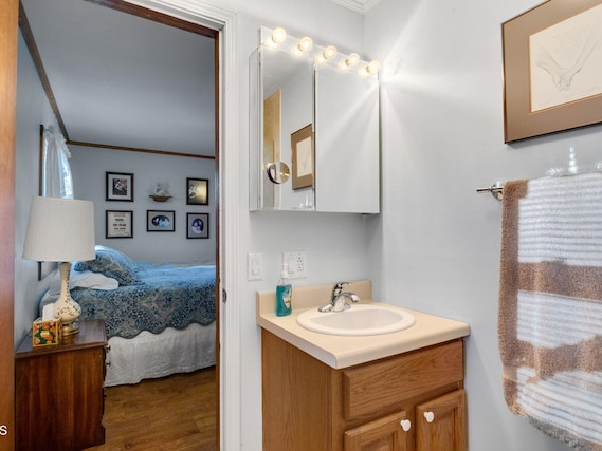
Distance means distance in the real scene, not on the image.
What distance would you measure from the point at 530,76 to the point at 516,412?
1056 millimetres

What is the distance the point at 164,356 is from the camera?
269 centimetres

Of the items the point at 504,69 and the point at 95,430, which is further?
the point at 95,430

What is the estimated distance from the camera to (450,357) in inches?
49.9

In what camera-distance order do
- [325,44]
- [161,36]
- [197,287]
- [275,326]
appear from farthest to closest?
[197,287] → [161,36] → [325,44] → [275,326]

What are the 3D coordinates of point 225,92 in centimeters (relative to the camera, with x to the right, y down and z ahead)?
(-32, -56, 139)

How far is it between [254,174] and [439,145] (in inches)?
30.9

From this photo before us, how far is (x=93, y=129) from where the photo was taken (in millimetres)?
3967

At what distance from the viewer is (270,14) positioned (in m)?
1.49

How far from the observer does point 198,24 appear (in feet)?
4.56

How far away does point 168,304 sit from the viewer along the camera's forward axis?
272 cm

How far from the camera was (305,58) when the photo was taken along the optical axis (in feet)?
4.90

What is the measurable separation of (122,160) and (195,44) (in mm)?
3174

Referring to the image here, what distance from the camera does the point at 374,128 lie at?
5.46ft

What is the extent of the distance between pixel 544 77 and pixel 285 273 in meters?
1.16

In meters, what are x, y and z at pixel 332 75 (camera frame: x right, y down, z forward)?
(0.15, -0.70, 1.55)

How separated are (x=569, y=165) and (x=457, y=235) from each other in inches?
16.7

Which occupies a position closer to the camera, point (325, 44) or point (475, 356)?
point (475, 356)

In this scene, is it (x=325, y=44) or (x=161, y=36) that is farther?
(x=161, y=36)

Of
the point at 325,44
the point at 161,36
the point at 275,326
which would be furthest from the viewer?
the point at 161,36

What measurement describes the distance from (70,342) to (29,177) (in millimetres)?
1200

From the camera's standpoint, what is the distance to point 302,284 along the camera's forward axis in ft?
5.11

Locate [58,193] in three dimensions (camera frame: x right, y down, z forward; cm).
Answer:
(-210, -27, 281)
